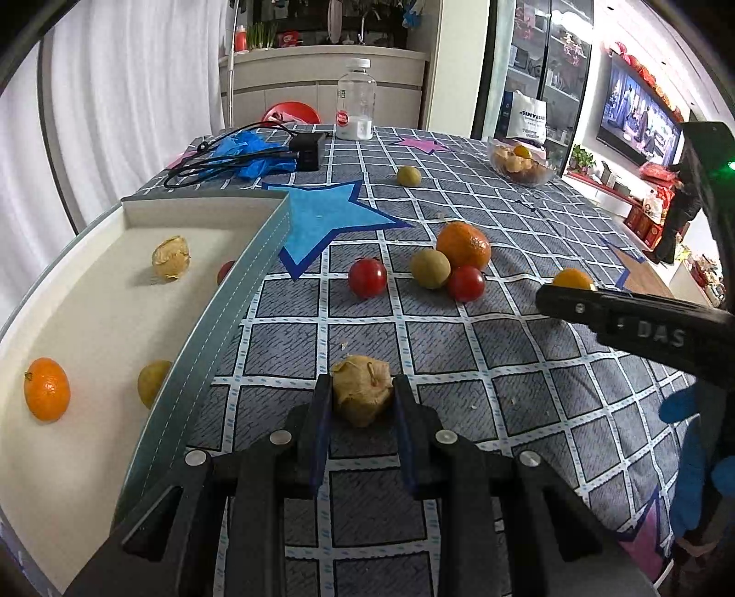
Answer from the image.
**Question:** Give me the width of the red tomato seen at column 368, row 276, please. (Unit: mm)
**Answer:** The breadth of the red tomato seen at column 368, row 276 is about 22 millimetres.

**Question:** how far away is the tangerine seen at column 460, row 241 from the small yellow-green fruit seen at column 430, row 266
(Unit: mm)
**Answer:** The straight-line distance between the small yellow-green fruit seen at column 430, row 266 and the tangerine seen at column 460, row 241 is 30 millimetres.

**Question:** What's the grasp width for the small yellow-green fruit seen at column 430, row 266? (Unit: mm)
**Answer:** The small yellow-green fruit seen at column 430, row 266 has a width of 24 millimetres.

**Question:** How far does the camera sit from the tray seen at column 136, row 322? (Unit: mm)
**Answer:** The scene depth at the tray seen at column 136, row 322 is 140 millimetres.

